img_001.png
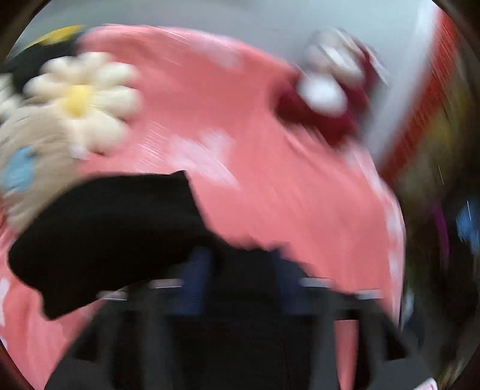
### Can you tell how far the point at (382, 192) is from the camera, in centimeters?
51.4

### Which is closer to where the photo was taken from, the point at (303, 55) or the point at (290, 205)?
point at (290, 205)

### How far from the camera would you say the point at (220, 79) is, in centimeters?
64.7

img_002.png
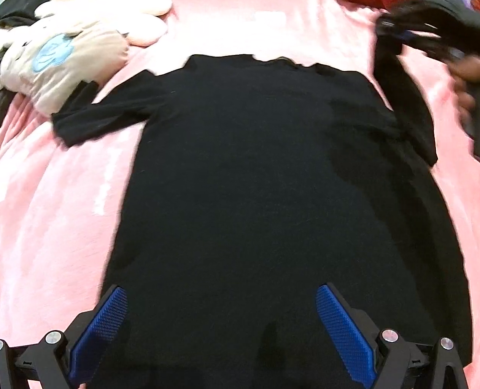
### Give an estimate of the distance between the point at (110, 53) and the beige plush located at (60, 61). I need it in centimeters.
11.6

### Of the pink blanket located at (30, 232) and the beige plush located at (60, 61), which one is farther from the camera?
beige plush

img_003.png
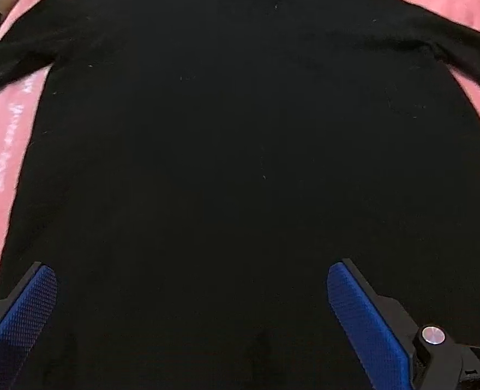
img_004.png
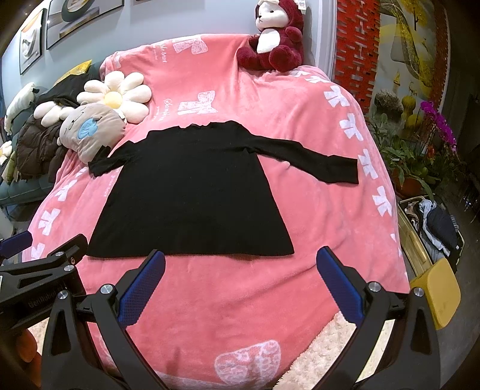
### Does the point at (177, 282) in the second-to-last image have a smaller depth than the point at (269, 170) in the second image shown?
Yes

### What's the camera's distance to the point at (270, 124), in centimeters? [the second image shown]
27.2

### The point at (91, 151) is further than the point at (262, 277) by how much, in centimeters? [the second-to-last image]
3.4

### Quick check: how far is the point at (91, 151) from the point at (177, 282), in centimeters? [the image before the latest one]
11.2

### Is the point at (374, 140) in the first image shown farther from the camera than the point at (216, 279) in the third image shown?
Yes

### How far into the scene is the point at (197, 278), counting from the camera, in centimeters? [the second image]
16.6

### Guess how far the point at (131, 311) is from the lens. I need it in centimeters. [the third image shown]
17.6

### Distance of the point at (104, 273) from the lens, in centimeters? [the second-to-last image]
18.4

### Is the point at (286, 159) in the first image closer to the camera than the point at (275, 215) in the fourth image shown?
No

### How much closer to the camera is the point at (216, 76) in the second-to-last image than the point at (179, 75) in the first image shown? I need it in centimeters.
34.3

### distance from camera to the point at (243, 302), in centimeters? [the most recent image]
24.7

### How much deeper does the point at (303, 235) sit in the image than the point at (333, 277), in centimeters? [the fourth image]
25.4

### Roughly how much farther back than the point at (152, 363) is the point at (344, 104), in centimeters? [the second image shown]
18.9

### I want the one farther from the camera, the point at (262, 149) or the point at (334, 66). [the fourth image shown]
point at (334, 66)

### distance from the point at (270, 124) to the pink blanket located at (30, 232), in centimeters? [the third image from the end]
33.4

